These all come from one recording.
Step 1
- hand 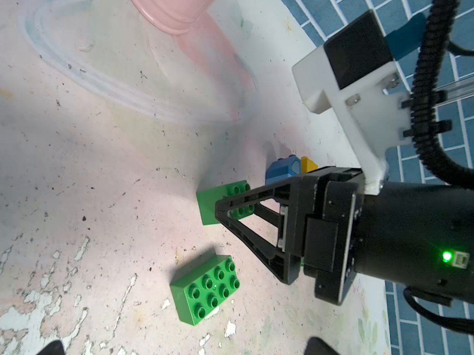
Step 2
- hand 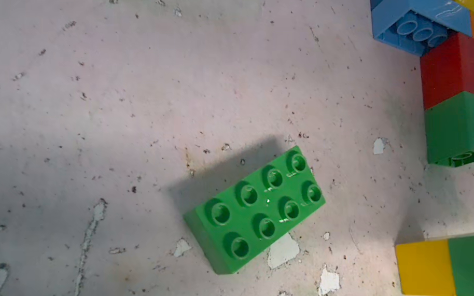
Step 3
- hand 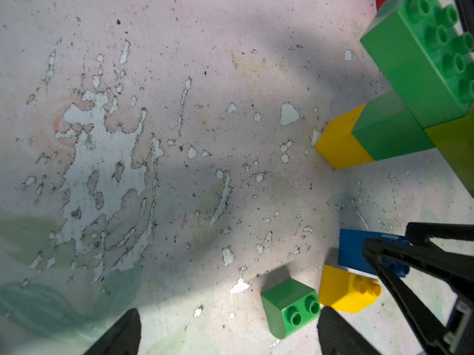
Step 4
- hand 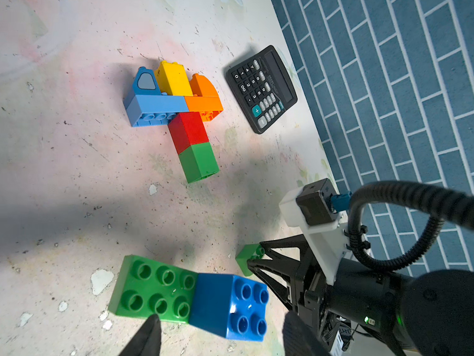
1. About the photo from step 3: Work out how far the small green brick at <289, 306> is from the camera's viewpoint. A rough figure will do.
Depth: 141 millimetres.
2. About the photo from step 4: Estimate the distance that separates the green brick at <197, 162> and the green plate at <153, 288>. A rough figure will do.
I'd say 156 millimetres.
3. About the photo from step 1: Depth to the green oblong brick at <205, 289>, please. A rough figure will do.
Estimated at 198 millimetres.
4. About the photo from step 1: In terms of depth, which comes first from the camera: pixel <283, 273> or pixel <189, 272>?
Closer: pixel <283, 273>
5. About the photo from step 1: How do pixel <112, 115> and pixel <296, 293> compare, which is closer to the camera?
Closer: pixel <112, 115>
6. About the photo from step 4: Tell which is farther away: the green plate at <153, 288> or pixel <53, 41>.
It's pixel <53, 41>.
